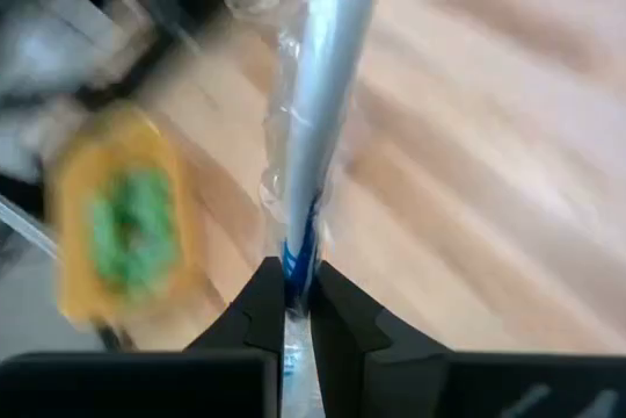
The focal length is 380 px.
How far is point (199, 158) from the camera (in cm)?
45.2
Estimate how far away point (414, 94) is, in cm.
35.1
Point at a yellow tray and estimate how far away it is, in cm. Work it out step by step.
Position in the image: (119, 144)
Endpoints: (52, 220), (189, 205)
Span in pixels = sqrt((189 - 52)^2 + (220 - 205)^2) = 138 px
Actual span ≈ 15.7 cm
Depth = focal length * actual span / span in pixels = 380 * 15.7 / 138 = 43.2 cm
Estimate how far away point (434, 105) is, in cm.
34.0
